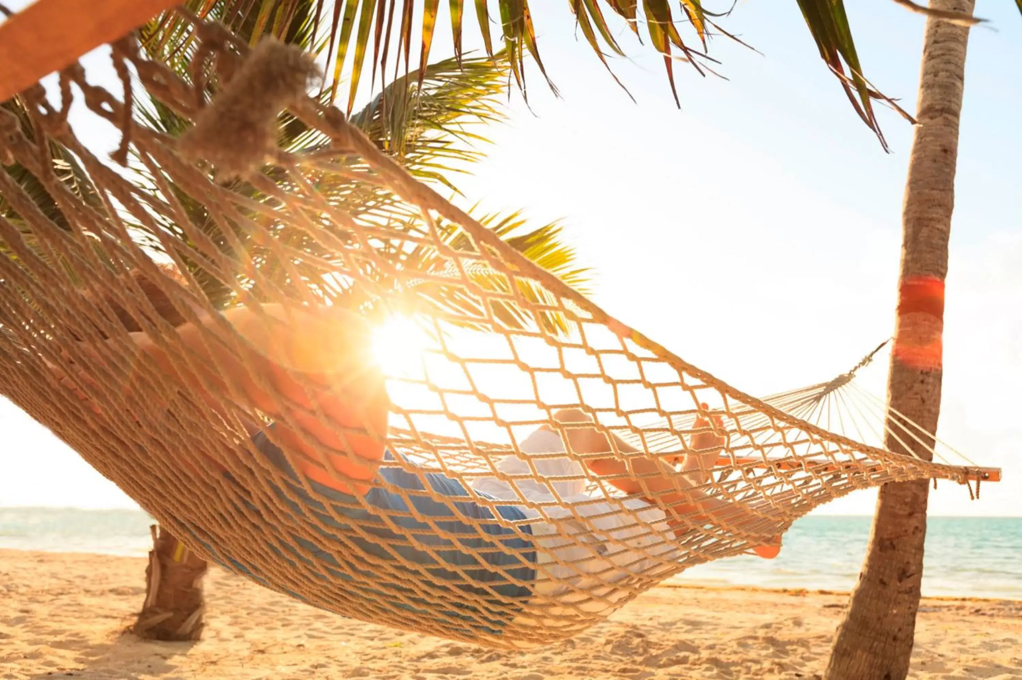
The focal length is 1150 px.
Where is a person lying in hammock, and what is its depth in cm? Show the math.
Pixel: (448, 499)
Edges: (54, 367), (770, 555)
Size in pixels = √((770 - 54)² + (555 - 367)²) = 740 px
True size ≈ 128.7 cm
Depth = focal length × true size / size in pixels = 1150 × 128.7 / 740 = 200.0 cm
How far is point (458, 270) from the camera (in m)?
1.52
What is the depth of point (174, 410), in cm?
175.3
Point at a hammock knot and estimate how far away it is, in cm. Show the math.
Pixel: (249, 109)
Edges: (207, 160), (299, 48)
Size in pixels = √((299 - 207)² + (160 - 48)²) = 145 px
True size ≈ 14.3 cm
Depth = focal length × true size / size in pixels = 1150 × 14.3 / 145 = 113.4 cm
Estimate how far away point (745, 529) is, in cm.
230.1
